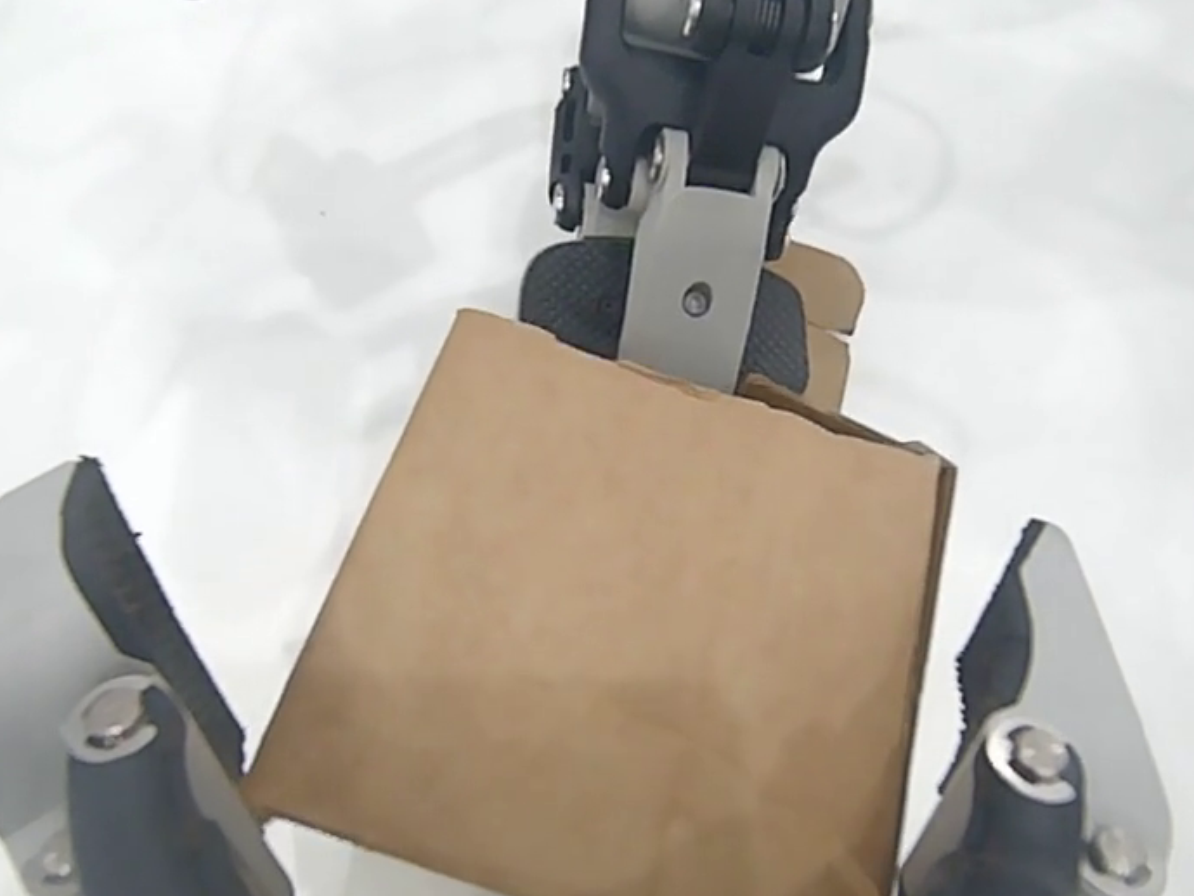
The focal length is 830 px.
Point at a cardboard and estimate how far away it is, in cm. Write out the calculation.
Pixel: (614, 659)
Edges: (351, 547), (911, 731)
Size in the image = sqrt((911 - 351)**2 + (731 - 547)**2) = 589 px
Actual size ~ 7.9 cm
Distance = focal length * actual size / size in the image = 830 * 7.9 / 589 = 11.1 cm
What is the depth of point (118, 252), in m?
0.230
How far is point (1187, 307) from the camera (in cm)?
25.9
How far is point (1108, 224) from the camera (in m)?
0.271
